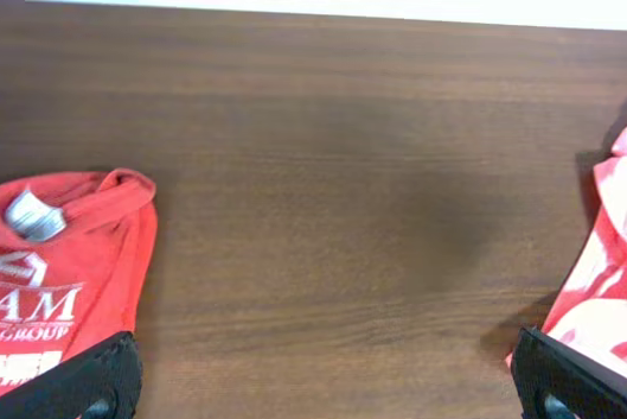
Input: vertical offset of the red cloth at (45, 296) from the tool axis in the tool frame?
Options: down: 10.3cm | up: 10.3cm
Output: down: 10.3cm
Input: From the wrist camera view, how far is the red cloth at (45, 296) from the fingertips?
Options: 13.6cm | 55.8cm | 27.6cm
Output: 27.6cm
